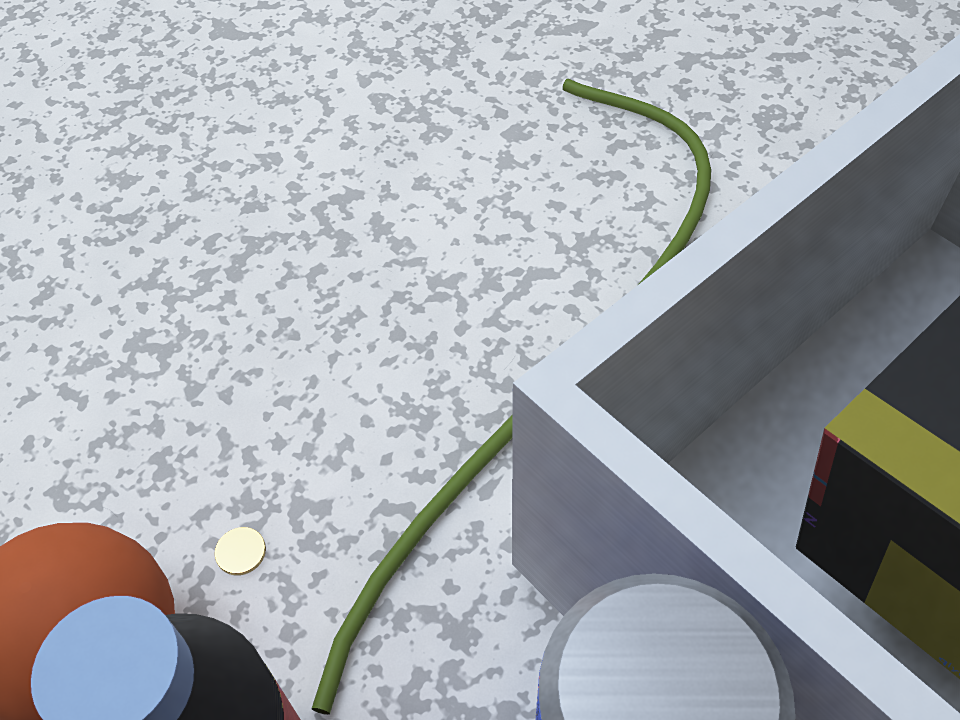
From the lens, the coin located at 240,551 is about 0.36 m away.
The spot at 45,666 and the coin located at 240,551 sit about 0.16 m from each other.
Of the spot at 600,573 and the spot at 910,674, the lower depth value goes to the spot at 910,674.
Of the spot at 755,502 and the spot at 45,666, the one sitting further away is the spot at 755,502.
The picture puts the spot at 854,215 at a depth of 0.35 m.
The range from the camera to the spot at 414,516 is 0.37 m.
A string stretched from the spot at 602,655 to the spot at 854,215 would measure 0.21 m.
